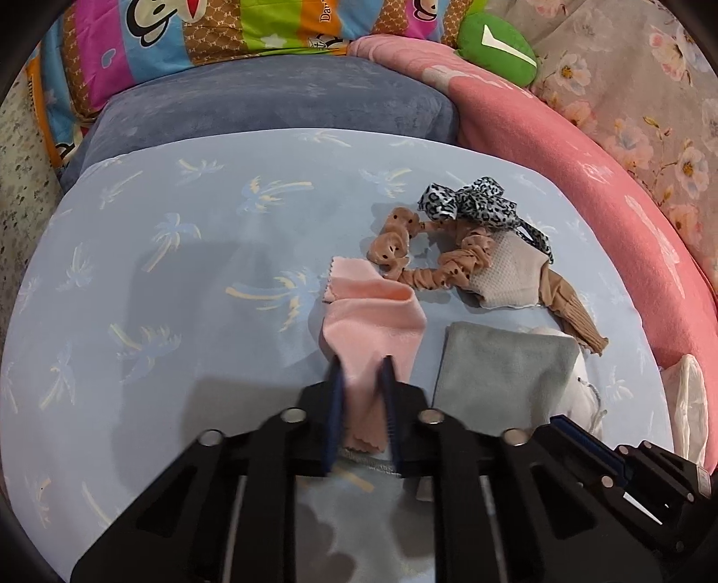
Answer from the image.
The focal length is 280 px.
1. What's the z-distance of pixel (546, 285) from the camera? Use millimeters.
About 170 millimeters.
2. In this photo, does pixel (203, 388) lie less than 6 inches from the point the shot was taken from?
Yes.
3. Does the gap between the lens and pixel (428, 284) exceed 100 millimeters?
Yes.
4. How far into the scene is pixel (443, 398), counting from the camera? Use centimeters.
About 12.8 centimeters.
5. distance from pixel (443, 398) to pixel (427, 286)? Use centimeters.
About 6.1 centimeters.
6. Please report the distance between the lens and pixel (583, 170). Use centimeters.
About 32.6 centimeters.
